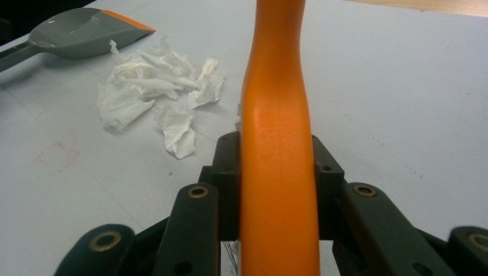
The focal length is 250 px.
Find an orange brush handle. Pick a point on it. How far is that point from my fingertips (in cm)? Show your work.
Where the fingertips would meet: at (263, 152), depth ≈ 11.2 cm
Orange brush handle: at (279, 232), depth ≈ 6.8 cm
Forward = object depth − fingertip depth = 6.8 − 11.2 = -4.4 cm
Right of the fingertips ≈ 0.1 cm
Down from the fingertips ≈ 2.0 cm
Total distance = √(forward² + right² + down²) = √((-4.4)² + 0.1² + 2.0²) = 4.8 cm
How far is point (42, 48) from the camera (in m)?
0.375
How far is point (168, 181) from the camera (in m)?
0.211
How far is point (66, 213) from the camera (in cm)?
20.6
